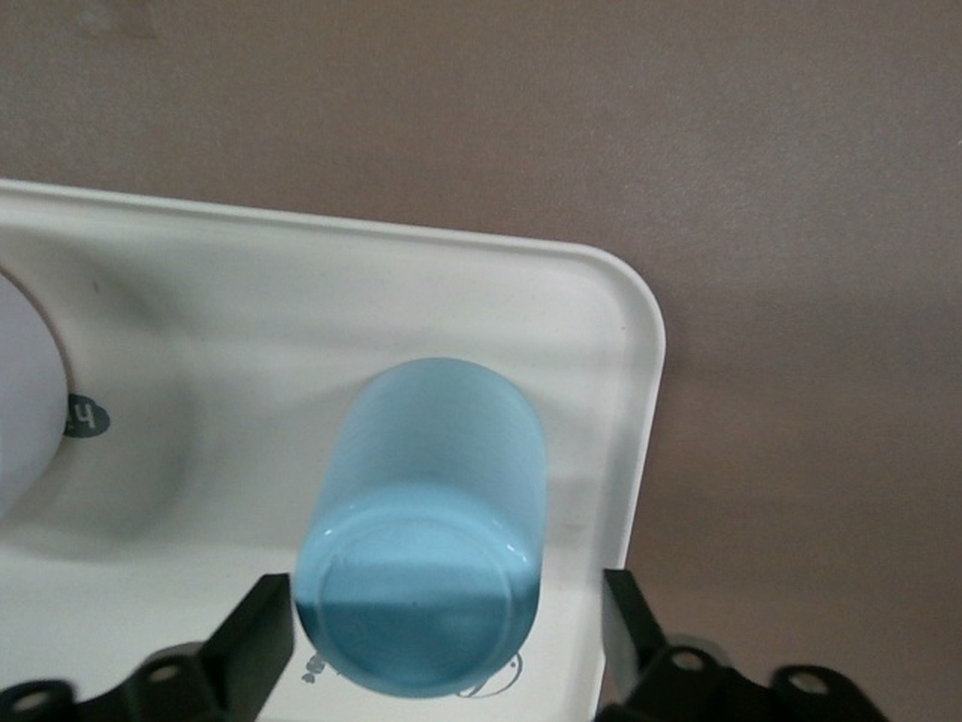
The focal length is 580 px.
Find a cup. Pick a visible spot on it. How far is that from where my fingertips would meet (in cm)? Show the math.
Where the fingertips would meet: pixel (449, 587), depth ≈ 16.4 cm
Cup: pixel (429, 513), depth ≈ 12.6 cm
Ahead = object depth − fingertip depth = 12.6 − 16.4 = -3.8 cm
Right of the fingertips ≈ -0.2 cm
Down from the fingertips ≈ -3.1 cm
Distance = √(ahead² + right² + down²) = √((-3.8)² + (-0.2)² + (-3.1)²) = 4.9 cm
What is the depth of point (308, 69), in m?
0.18
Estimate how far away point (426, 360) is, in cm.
20.0
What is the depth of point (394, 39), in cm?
17.7
